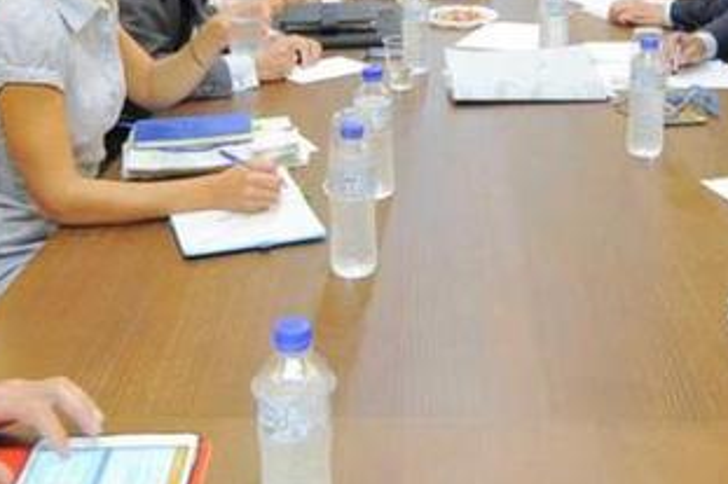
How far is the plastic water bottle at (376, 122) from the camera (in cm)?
181.6
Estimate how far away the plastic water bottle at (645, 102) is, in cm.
199.4
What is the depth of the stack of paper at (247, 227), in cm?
165.7
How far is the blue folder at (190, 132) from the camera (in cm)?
200.8
